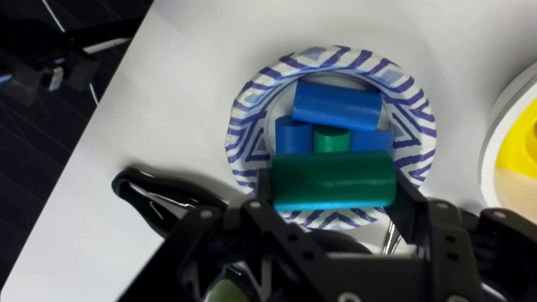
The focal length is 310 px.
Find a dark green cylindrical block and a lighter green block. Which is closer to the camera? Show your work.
Dark green cylindrical block: at (332, 173), depth: about 15.8 cm
Lighter green block: at (332, 140), depth: about 22.4 cm
Depths: 15.8 < 22.4
Answer: dark green cylindrical block
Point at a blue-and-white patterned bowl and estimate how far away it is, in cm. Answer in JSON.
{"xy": [413, 110], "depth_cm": 20.6}
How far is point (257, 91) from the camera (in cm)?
20.4
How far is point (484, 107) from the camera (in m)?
0.231
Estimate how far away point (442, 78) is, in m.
0.224
